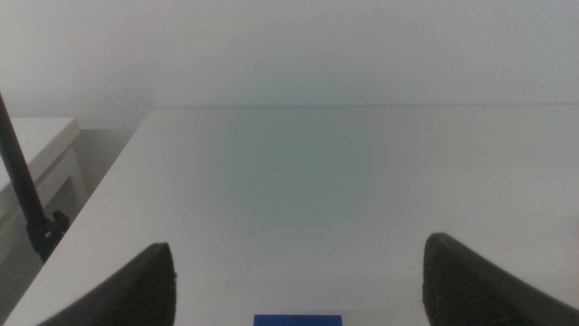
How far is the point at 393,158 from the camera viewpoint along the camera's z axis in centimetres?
50.0

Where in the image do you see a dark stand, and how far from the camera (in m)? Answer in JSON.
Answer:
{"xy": [27, 208], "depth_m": 0.455}

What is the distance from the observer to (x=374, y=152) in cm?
51.4

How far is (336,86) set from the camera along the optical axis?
62.3 centimetres

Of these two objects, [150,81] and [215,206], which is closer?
[215,206]

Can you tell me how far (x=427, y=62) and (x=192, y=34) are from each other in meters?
0.343

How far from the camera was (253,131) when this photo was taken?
572 mm

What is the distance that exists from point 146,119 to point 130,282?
564mm

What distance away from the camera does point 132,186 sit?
0.456m

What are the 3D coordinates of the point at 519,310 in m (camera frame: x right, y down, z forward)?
(0.043, 0.027, 0.076)

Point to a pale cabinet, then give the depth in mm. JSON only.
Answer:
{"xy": [36, 154], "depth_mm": 507}

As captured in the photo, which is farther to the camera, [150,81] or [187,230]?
[150,81]

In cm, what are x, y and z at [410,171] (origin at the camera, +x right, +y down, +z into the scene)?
(13.9, 1.0, 47.2)

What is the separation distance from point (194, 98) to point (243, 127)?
0.108m

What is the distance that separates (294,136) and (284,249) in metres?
0.226

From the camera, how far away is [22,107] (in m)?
0.642

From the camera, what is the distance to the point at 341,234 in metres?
0.380

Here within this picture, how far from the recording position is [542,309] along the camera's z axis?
0.076m
